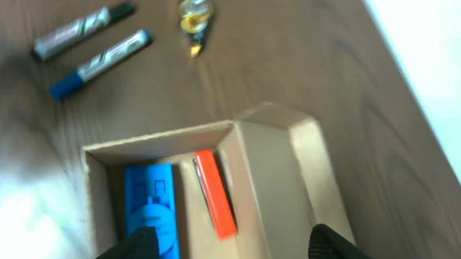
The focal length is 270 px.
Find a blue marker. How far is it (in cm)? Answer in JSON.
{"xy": [104, 61], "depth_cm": 32.1}
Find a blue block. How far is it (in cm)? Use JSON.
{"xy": [149, 191], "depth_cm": 29.6}
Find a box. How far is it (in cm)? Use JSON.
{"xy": [266, 143], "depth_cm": 29.4}
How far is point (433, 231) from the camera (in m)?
0.40
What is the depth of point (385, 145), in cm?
41.1
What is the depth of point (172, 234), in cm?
28.4
